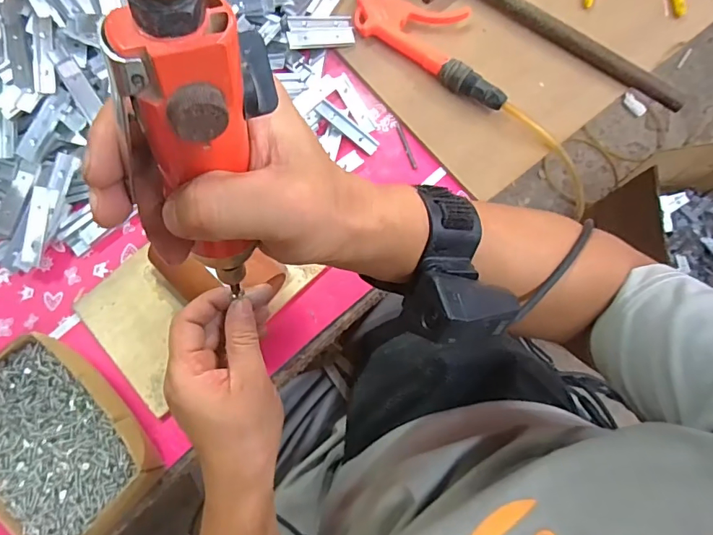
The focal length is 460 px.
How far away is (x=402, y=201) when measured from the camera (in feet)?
0.815

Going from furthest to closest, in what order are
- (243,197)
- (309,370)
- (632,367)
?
(309,370), (632,367), (243,197)

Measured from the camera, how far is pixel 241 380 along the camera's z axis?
1.042 feet

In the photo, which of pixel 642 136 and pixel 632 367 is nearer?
pixel 632 367

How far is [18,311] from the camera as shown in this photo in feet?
1.480

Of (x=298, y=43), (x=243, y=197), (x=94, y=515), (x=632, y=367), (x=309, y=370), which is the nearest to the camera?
(x=243, y=197)

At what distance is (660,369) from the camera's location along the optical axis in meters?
0.281

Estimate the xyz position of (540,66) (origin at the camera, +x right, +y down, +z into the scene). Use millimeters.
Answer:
(202, -223, 516)

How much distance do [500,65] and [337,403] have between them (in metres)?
0.429

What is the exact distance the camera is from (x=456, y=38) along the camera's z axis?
527 mm

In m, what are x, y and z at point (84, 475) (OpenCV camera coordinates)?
(-0.227, 0.172, 0.380)

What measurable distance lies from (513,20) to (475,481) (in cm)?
47.5

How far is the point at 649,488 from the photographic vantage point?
0.259m

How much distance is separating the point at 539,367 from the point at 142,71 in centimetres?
45.8

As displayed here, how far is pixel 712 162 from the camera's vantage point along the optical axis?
2.990ft

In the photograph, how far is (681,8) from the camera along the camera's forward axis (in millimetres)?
528

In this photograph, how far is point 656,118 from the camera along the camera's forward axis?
3.846ft

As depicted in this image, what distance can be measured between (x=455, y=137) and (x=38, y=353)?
45.7cm

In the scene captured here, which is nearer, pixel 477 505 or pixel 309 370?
pixel 477 505

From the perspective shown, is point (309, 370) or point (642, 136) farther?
point (642, 136)

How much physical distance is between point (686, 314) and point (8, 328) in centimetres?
56.4

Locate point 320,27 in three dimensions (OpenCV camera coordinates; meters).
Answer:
(-0.042, -0.271, 0.508)

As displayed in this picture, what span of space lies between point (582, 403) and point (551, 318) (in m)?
0.238
